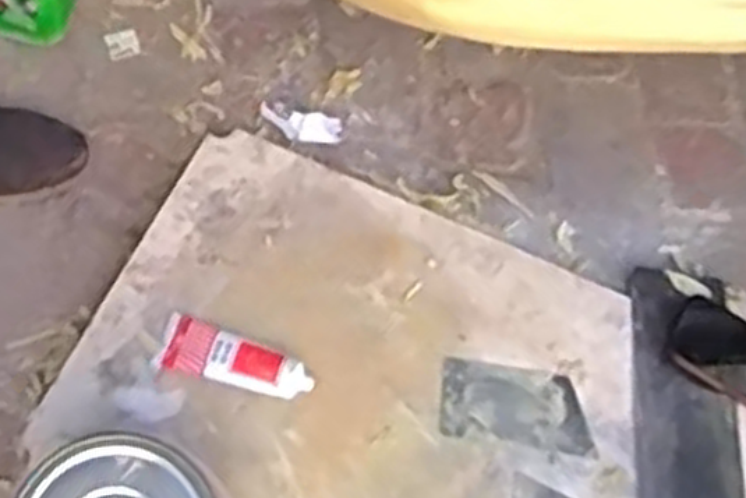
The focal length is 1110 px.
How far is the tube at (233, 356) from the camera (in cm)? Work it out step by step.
Edge pixels: (162, 340), (314, 381)
Actual size ≈ 14.0 cm
Apparent size = √((314 - 162)² + (381 - 340)²) = 157 px
Depth = focal length · actual size / apparent size = 1110 · 14.0 / 157 = 99.0 cm
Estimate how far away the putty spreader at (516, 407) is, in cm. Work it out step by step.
Edge pixels: (440, 394), (585, 417)
Actual size ≈ 12.9 cm
Apparent size = √((585 - 440)² + (417 - 394)²) = 147 px
Depth = focal length · actual size / apparent size = 1110 · 12.9 / 147 = 97.4 cm
